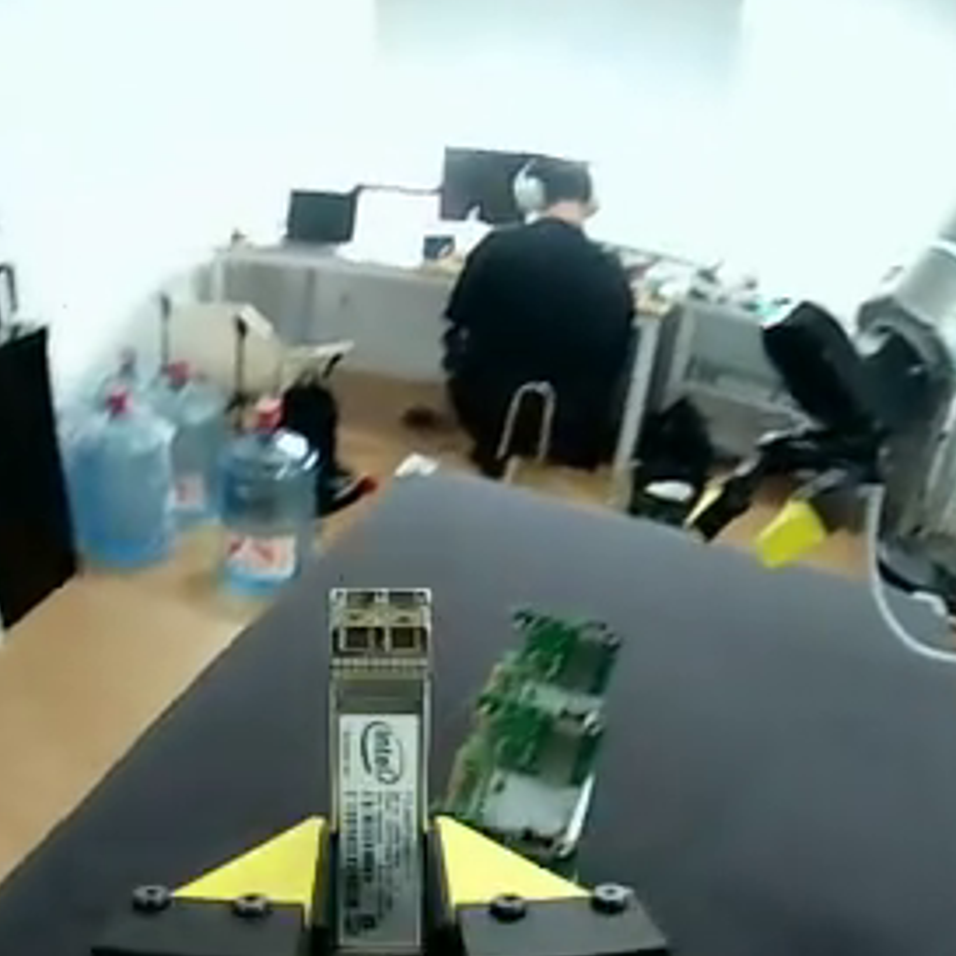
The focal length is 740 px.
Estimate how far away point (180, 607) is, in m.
1.871
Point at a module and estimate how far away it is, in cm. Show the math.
Pixel: (527, 761)
Opposite edges: (479, 715), (597, 749)
Size in pixels = √((597 − 479)² + (749 − 715)²) = 123 px
Physical size ≈ 6.0 cm
Distance from the camera = focal length × physical size ÷ size in pixels = 740 × 6.0 ÷ 123 = 36.1 cm
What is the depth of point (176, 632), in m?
1.783
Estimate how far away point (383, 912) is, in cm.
10.0
